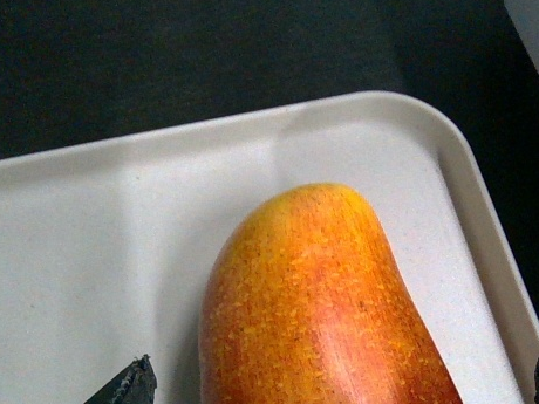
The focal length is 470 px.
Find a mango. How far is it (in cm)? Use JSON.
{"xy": [336, 360], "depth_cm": 9.7}
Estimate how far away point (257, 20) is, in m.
0.21
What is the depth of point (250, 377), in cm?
10.0
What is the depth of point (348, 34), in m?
0.20
